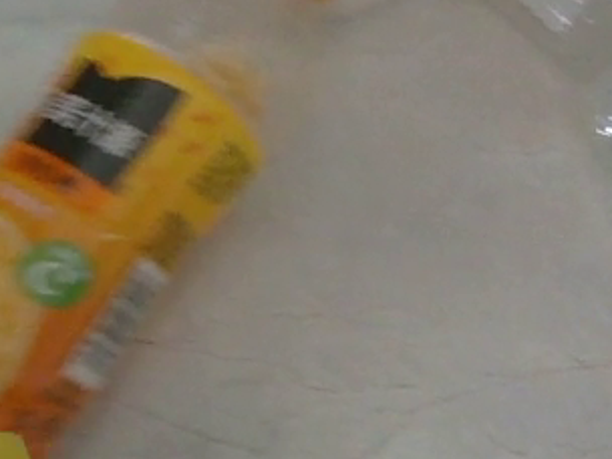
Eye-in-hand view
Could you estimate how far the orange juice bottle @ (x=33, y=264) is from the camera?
Roughly 19.3cm
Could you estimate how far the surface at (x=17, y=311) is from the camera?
Roughly 18.9cm
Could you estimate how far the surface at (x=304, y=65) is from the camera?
Roughly 28.3cm
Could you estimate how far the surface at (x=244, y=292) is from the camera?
Roughly 25.8cm
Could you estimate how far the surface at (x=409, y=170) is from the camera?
Roughly 27.8cm
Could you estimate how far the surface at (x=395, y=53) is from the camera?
Roughly 29.0cm
